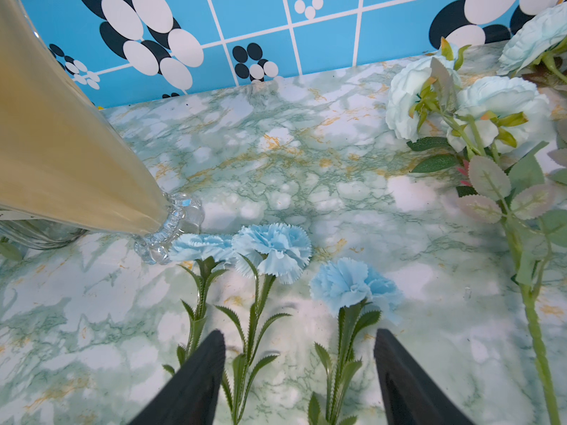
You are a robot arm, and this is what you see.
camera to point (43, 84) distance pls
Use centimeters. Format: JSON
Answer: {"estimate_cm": 14.8}
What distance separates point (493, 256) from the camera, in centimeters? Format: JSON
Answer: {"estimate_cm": 19.8}
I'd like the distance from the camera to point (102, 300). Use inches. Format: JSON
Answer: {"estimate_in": 11.4}
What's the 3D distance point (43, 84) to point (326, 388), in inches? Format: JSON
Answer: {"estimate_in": 10.4}
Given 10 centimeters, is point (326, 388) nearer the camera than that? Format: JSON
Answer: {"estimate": false}
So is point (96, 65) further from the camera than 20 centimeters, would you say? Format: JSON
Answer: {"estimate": true}
